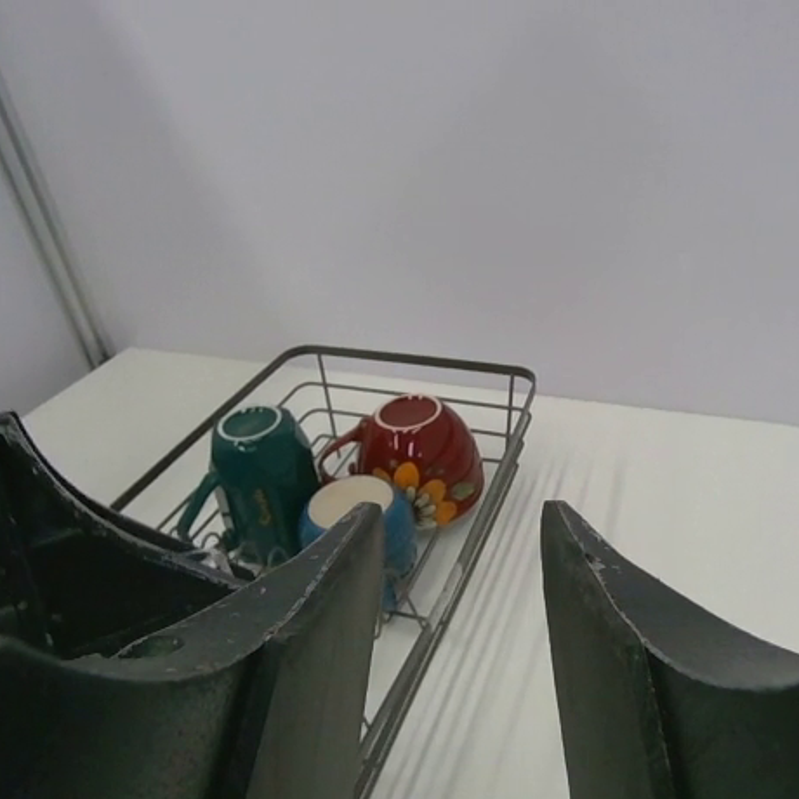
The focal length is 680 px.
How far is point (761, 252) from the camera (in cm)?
59.5
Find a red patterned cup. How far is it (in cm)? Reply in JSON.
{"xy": [414, 442], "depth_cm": 53.6}
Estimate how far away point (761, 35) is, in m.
0.51
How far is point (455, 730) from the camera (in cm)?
43.6
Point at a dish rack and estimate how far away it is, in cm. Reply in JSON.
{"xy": [329, 386], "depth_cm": 76.2}
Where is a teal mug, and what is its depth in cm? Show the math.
Location: (263, 478)
Edges: (212, 467), (306, 504)
Apparent size = sqrt((306 - 212)^2 + (504 - 467)^2) = 101 px
Physical size ≈ 7.3 cm
Distance from the camera = focal length * physical size / apparent size = 680 * 7.3 / 101 = 49.1 cm
